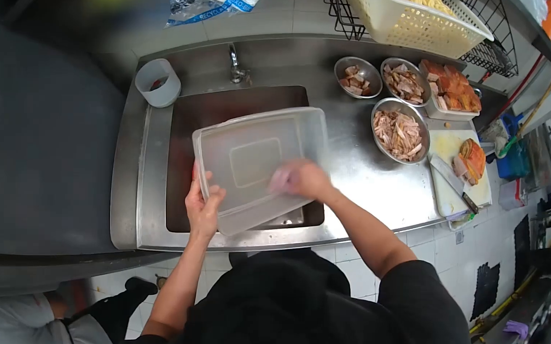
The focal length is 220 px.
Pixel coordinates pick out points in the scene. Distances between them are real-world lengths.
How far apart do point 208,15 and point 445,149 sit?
37.22 inches

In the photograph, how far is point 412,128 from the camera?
65.1 cm

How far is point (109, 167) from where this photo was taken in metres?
0.52

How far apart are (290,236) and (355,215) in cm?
24.2

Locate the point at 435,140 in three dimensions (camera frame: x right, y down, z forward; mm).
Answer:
(663, -128, 741)

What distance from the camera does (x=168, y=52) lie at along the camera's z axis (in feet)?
2.18

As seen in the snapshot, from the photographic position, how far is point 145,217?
64.5cm

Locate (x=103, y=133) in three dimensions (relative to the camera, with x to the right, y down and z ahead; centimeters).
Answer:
(-51.3, -11.8, 51.4)

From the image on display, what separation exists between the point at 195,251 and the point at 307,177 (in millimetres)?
325

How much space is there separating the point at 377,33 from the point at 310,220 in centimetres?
80.7

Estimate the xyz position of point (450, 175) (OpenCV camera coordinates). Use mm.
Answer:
(696, 14, 681)

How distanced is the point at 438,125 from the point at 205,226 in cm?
98.5

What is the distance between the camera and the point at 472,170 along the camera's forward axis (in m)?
0.64

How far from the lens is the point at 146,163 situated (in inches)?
27.98

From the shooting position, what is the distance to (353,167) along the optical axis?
719mm

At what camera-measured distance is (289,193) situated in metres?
0.59

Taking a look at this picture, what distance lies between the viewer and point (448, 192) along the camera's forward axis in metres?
0.66
